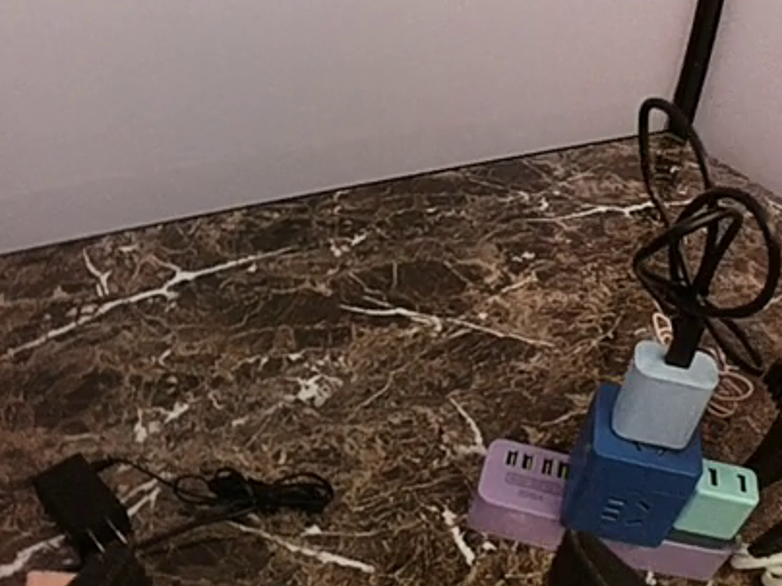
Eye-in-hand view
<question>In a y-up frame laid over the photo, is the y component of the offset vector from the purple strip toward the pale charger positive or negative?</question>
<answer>positive</answer>
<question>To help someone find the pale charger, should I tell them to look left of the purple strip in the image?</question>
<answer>no</answer>
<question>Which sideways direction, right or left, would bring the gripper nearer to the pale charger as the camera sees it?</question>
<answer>right</answer>
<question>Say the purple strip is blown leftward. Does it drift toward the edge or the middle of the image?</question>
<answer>the middle</answer>
